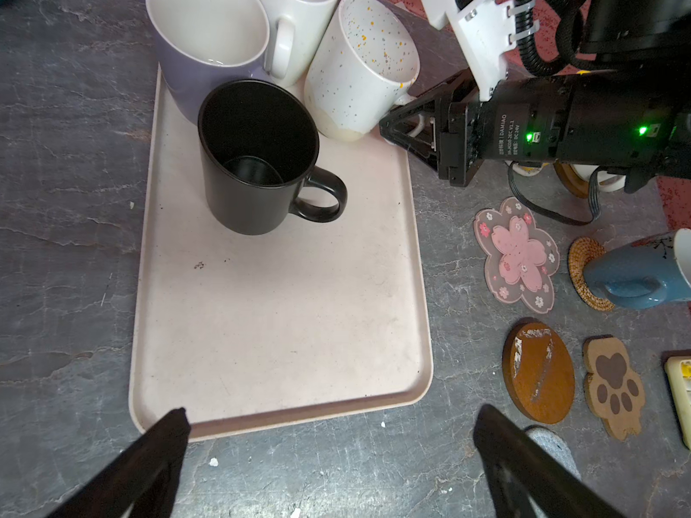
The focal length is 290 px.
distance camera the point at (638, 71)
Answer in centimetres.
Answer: roughly 18.9 cm
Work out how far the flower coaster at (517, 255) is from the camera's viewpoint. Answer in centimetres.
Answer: roughly 41.2 cm
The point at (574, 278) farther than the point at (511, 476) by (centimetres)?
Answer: roughly 36.6 cm
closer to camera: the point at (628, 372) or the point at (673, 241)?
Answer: the point at (673, 241)
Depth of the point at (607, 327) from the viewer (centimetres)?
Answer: roughly 45.5 cm
